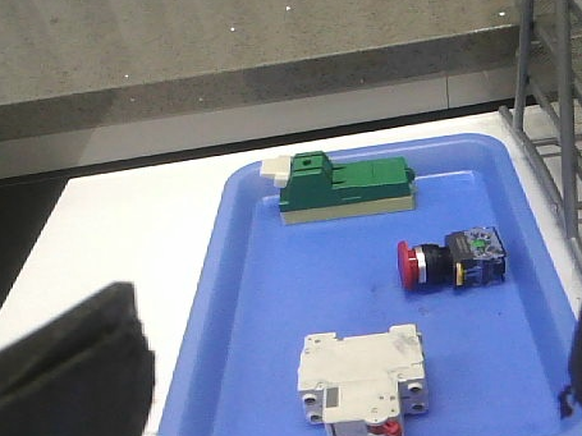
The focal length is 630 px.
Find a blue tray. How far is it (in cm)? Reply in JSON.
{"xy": [278, 281], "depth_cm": 49.9}
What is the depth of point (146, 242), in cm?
57.0
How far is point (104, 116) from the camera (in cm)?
64.7
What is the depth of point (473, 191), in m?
0.558
